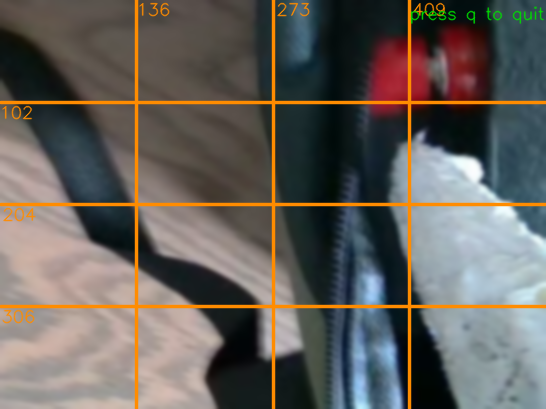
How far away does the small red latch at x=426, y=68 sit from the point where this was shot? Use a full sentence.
Measured from the camera, the small red latch at x=426, y=68 is 0.131 m away.
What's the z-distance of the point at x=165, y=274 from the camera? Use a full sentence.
The point at x=165, y=274 is at a depth of 0.323 m.
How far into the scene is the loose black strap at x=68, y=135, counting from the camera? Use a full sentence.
The z-distance from the camera to the loose black strap at x=68, y=135 is 0.284 m.
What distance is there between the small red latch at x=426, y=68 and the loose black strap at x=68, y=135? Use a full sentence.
Taking depth into account, the small red latch at x=426, y=68 and the loose black strap at x=68, y=135 are 0.193 m apart.
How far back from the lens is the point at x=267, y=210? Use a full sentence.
The z-distance from the camera to the point at x=267, y=210 is 0.305 m.
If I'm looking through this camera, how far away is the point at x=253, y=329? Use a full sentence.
The camera sees the point at x=253, y=329 at a depth of 0.335 m.
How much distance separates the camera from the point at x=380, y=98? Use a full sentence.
Relative to the camera, the point at x=380, y=98 sits at a depth of 0.136 m.
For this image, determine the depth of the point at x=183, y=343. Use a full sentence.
Along the camera's viewing axis, the point at x=183, y=343 is 0.342 m out.
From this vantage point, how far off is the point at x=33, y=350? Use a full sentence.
Measured from the camera, the point at x=33, y=350 is 0.352 m away.
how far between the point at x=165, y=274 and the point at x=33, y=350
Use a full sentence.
The Euclidean distance from the point at x=165, y=274 to the point at x=33, y=350 measures 0.097 m.
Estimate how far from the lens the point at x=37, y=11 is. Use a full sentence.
From the lens, the point at x=37, y=11 is about 0.266 m away.
